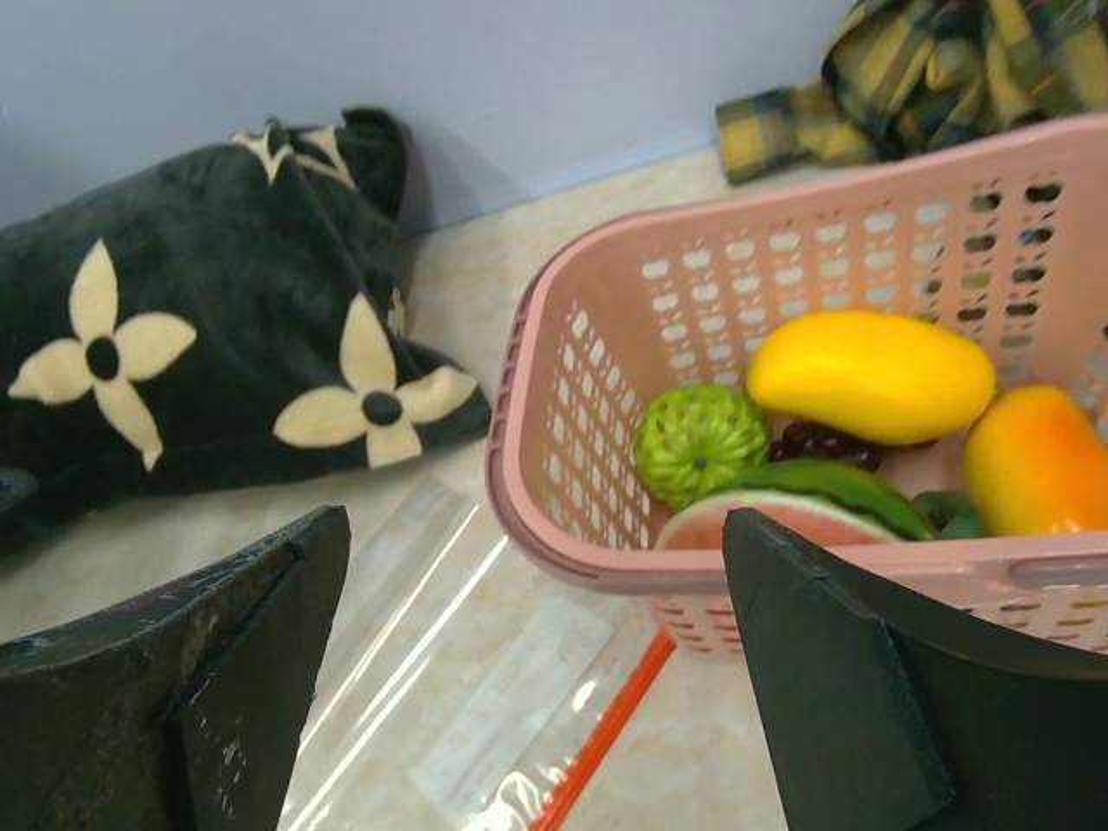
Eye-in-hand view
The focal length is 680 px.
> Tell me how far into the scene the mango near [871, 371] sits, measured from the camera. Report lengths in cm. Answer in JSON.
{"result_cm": 33.7}
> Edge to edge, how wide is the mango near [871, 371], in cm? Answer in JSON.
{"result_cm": 6.7}
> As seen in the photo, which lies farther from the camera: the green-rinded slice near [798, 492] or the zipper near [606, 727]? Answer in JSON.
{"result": "zipper"}
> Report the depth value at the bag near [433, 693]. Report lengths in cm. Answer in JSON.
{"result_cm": 42.0}
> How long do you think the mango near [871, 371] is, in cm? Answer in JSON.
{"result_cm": 11.5}
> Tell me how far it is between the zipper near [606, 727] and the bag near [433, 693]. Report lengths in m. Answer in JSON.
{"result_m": 0.115}
